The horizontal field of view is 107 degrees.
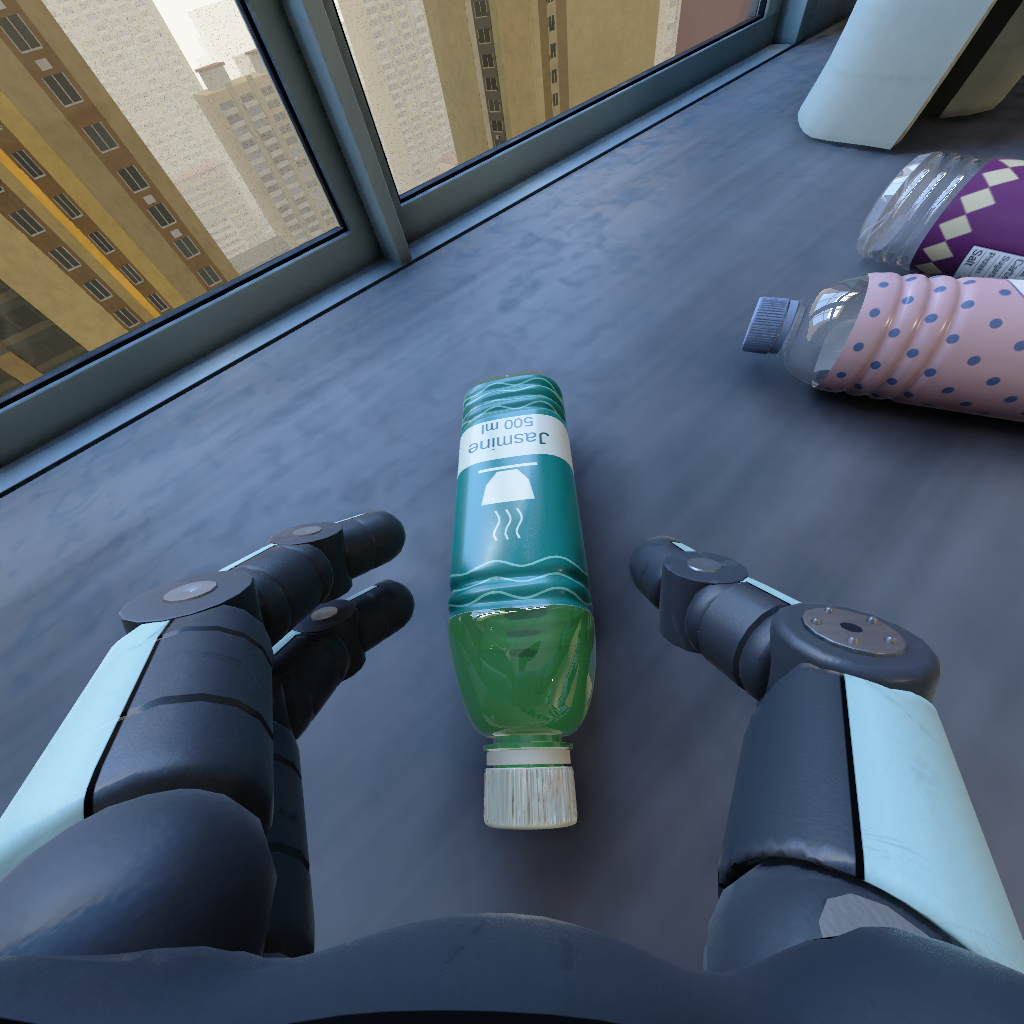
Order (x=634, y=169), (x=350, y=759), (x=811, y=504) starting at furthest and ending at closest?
(x=634, y=169), (x=811, y=504), (x=350, y=759)

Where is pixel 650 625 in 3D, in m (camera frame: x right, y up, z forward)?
(0.066, -0.054, 0.183)

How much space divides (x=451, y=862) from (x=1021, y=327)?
1.111 feet

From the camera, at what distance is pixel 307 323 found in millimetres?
404

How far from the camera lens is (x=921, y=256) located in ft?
0.874

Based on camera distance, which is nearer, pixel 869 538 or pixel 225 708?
pixel 225 708

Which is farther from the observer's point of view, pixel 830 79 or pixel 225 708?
pixel 830 79

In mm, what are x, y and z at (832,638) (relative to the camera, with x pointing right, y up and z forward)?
(65, -26, 77)

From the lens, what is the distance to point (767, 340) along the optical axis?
231 mm

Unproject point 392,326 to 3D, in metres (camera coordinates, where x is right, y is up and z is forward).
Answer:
(-0.116, 0.180, 0.371)

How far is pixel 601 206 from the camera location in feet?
1.434

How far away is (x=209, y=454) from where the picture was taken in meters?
0.310

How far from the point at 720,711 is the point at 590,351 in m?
0.254

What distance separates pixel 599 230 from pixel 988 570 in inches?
16.54

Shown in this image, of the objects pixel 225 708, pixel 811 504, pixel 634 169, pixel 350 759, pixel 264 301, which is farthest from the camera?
pixel 634 169

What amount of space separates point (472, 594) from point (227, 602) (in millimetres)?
79

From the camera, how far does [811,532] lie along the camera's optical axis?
0.638 ft

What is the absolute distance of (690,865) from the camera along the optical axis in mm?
137

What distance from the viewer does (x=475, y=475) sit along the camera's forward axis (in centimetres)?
17.7

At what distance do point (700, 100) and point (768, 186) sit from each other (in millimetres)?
335

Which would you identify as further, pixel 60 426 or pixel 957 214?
pixel 60 426

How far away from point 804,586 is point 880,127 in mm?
528

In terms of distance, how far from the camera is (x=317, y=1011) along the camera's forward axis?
23mm
